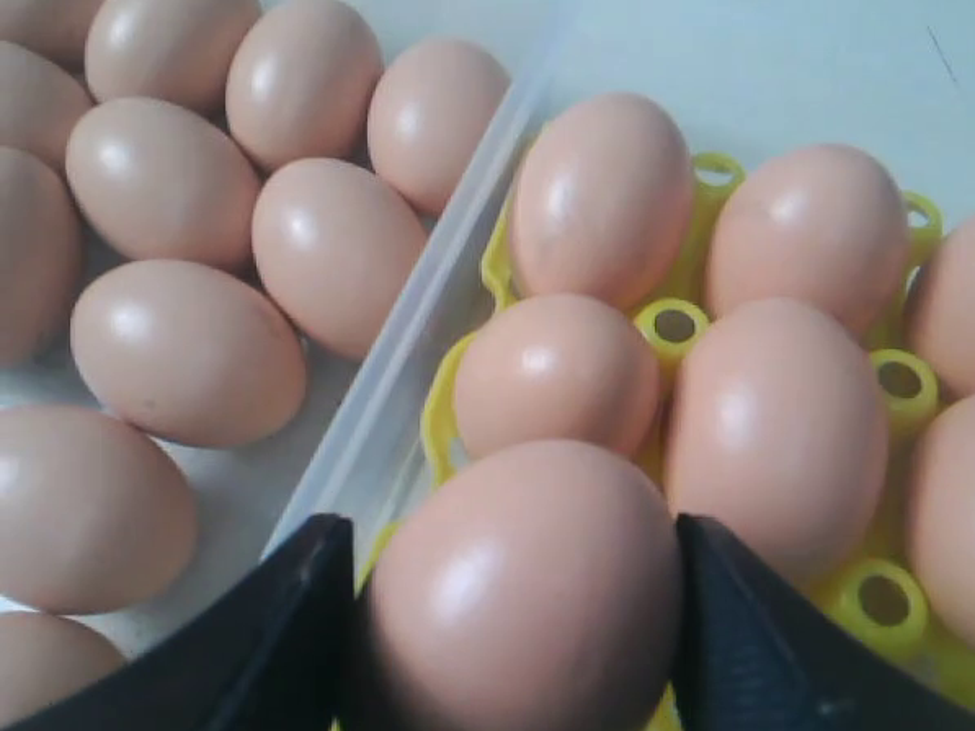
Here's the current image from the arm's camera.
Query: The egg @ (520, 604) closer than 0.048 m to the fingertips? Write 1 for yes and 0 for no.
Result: 1
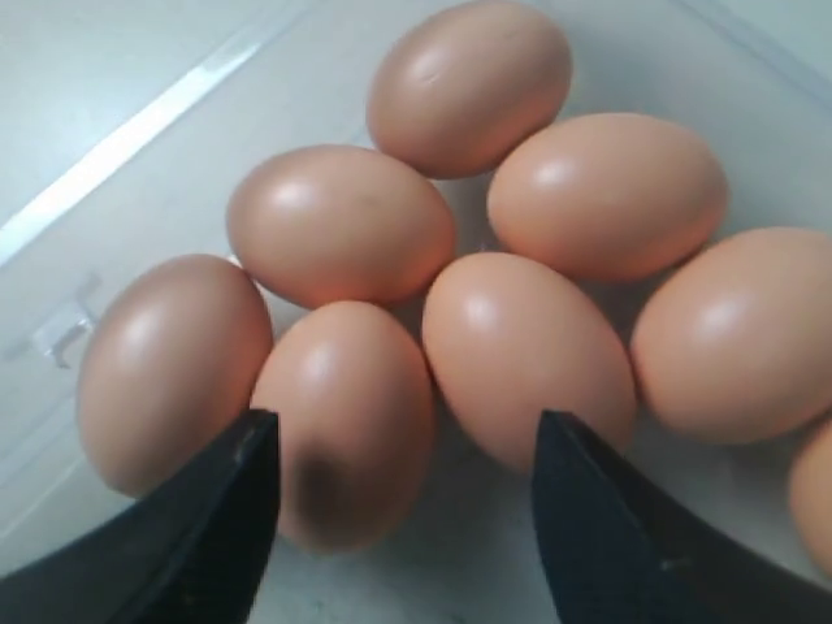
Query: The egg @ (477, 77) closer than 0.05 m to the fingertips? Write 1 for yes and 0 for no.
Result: 0
